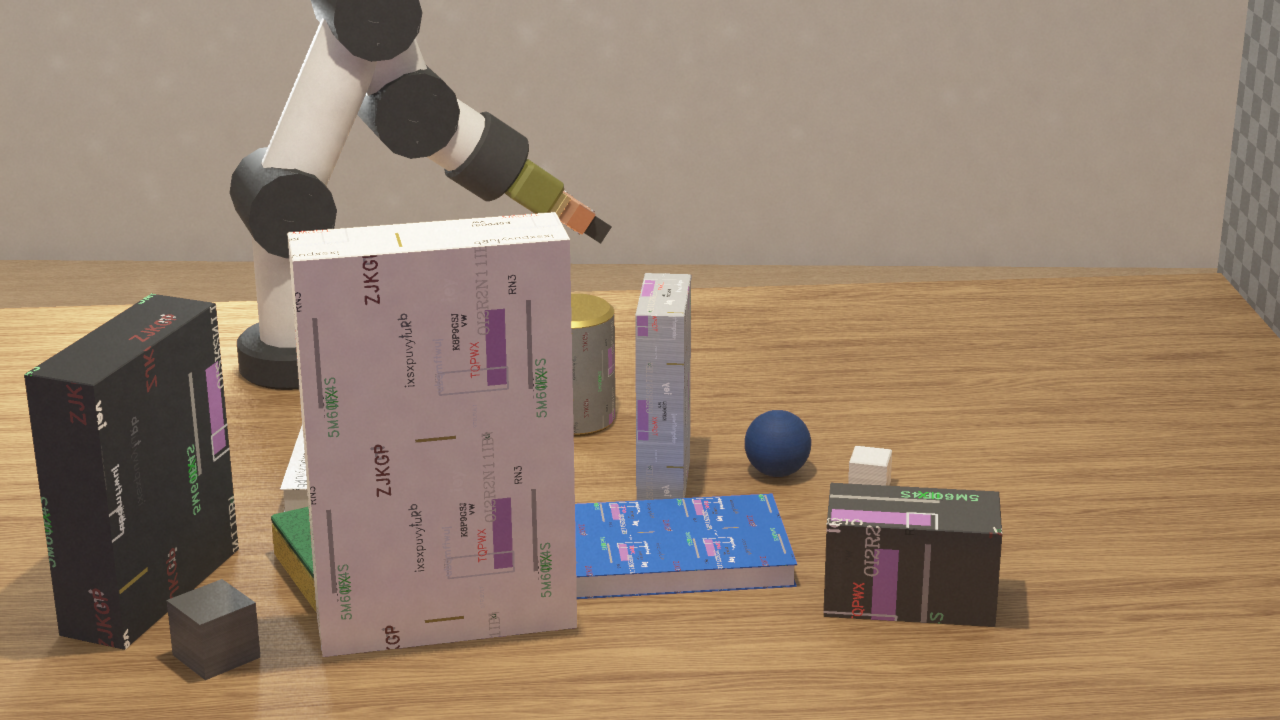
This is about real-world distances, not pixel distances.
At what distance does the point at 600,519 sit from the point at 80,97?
337.6cm

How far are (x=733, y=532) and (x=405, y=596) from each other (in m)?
0.279

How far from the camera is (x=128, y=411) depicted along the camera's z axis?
57.80 inches

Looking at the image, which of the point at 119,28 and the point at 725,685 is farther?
the point at 119,28

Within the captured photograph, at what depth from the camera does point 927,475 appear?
176.0 cm

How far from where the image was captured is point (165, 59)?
4662 mm

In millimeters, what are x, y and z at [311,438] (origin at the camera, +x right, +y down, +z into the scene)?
(-226, 54, 1427)

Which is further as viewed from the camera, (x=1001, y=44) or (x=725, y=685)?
(x=1001, y=44)

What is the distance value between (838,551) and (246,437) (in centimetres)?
58.8

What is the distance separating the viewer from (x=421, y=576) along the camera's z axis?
1.488 m

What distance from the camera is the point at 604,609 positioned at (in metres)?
1.558

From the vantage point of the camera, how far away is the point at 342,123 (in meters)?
1.867

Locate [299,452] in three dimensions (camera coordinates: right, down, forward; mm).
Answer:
(-287, 78, 1747)

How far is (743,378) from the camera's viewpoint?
1.945 meters

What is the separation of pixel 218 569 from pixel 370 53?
0.495 m

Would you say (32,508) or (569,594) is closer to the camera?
(569,594)

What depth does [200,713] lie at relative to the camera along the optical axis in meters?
1.432

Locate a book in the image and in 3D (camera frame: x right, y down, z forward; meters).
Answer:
(681, 546), at (0.032, 0.144, 1.606)
